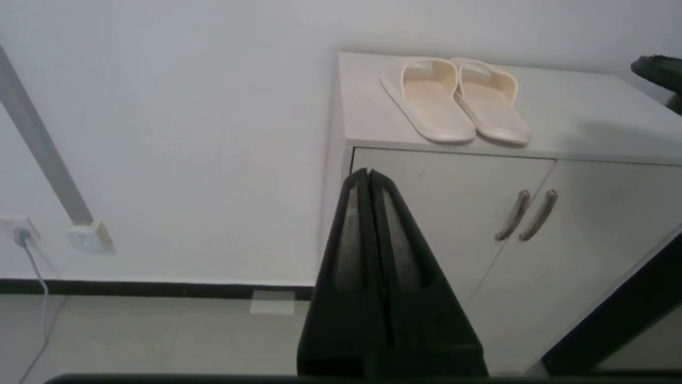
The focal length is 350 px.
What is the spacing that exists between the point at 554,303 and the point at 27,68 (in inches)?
43.95

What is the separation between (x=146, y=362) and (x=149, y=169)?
1.860 feet

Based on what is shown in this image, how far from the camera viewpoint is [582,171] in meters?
0.474

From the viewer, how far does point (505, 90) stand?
0.515 meters

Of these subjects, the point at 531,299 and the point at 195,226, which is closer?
the point at 531,299

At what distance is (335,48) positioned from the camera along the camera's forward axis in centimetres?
65.1

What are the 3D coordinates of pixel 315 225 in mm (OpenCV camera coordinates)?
(-63, 76, 940)

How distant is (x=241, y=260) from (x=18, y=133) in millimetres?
581

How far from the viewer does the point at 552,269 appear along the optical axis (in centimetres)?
61.4

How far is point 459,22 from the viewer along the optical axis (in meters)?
0.644

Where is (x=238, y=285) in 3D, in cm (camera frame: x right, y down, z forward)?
(-31.5, 27.3, 108.2)

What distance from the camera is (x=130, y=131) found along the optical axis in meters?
0.733

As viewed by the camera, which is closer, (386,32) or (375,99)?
(375,99)

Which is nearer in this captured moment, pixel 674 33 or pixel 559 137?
pixel 559 137

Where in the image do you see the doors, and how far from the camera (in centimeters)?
(448, 224), 52.4 centimeters

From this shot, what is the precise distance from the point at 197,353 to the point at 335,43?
916 millimetres

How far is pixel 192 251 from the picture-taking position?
0.980m

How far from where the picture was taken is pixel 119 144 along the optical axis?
75.0cm
